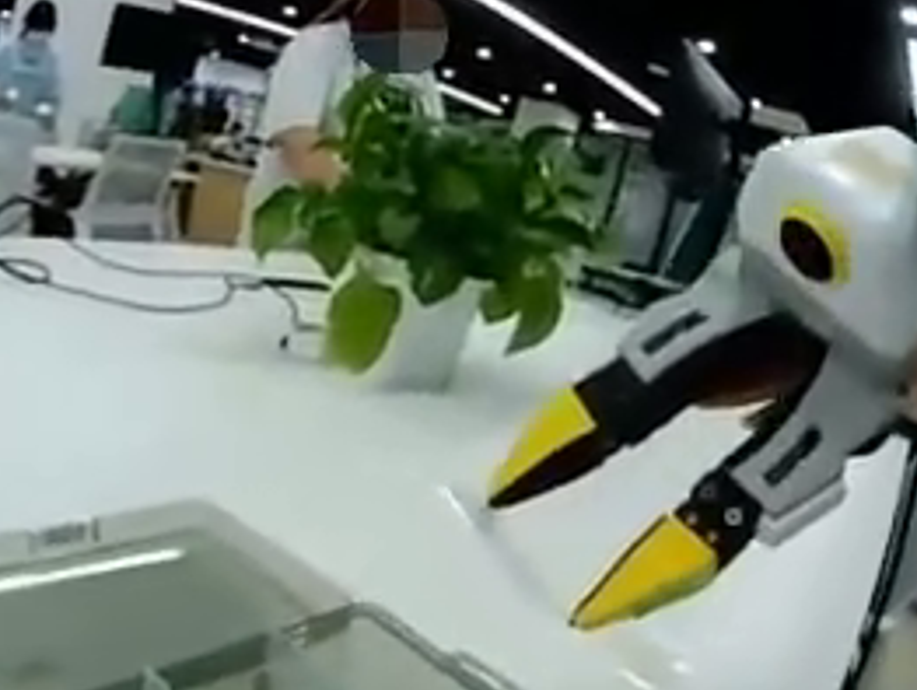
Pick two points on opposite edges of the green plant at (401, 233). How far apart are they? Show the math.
Physical size: about 29.7 cm
Endpoints: (277, 193), (564, 286)
Size in pixels = sqrt((564 - 277)^2 + (286 - 193)^2) = 302 px
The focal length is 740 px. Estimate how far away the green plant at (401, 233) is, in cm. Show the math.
Depth = focal length * physical size / size in pixels = 740 * 29.7 / 302 = 72.8 cm
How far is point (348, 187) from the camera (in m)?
0.702
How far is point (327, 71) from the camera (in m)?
1.635
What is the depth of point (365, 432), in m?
0.614
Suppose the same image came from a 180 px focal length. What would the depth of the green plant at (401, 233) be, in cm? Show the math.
Depth = focal length * physical size / size in pixels = 180 * 29.7 / 302 = 17.7 cm
